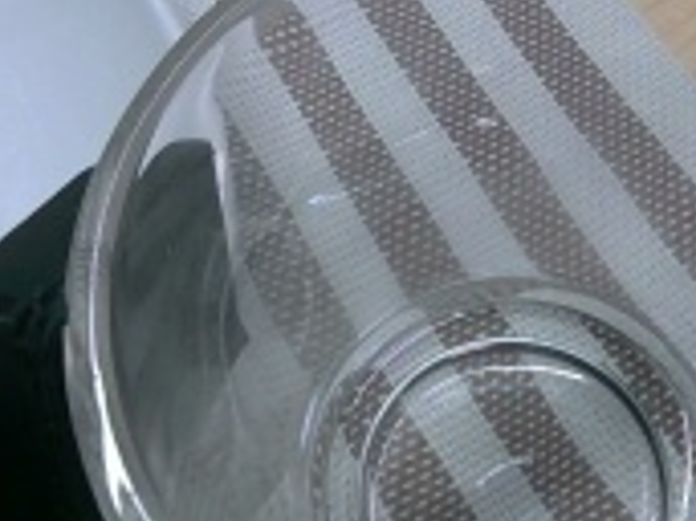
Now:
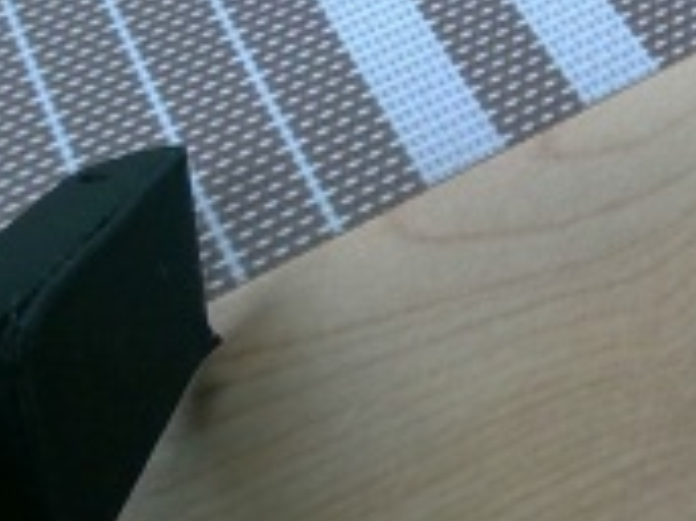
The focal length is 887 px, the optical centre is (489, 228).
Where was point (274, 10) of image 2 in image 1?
out of view
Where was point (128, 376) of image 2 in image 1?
on the gripper
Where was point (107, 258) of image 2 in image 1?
on the gripper
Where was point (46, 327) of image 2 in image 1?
on the gripper
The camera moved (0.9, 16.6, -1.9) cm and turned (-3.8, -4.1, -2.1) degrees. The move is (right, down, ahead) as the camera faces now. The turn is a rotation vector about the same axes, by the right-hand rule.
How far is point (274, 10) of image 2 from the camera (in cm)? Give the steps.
Match in image 1: out of view, so can't triangulate
Depth by eye ~ 12.1 cm
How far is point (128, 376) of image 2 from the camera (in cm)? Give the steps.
Match in image 1: it moves with the camera, so can't triangulate
Depth by eye ~ 7.8 cm
